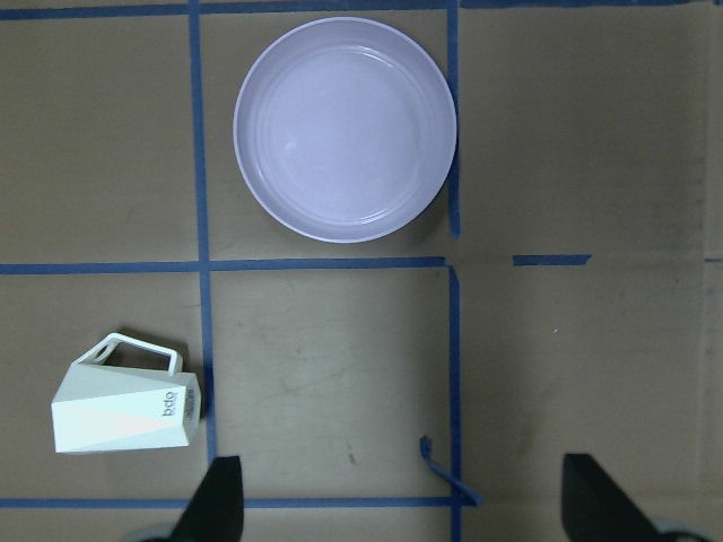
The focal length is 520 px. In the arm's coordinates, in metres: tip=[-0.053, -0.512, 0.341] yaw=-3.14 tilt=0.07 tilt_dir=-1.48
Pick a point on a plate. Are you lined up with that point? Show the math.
Plate: pixel (345, 119)
Where the gripper would land: (383, 317)
Offset right in the image: about -0.032 m
Offset up in the image: about 0.189 m
Image right, in the arm's axes = (cos(yaw), sin(yaw)) = (cos(-3.14), sin(-3.14)) = (-1.000, -0.002)
Image up, in the arm's axes = (-sin(yaw), cos(yaw)) = (0.002, -1.000)
Move = offset right * image right + offset up * image up = -0.032 * (-1.000, -0.002) + 0.189 * (0.002, -1.000) = (0.032, -0.189) m
Goal = tip + move = (-0.053, -0.512) + (0.032, -0.189) = (-0.021, -0.701) m
Distance to move = sqrt(0.032^2 + (-0.189)^2) = 0.192 m
Lined up (within 0.02 m)? 0.192 >= 0.02, so no
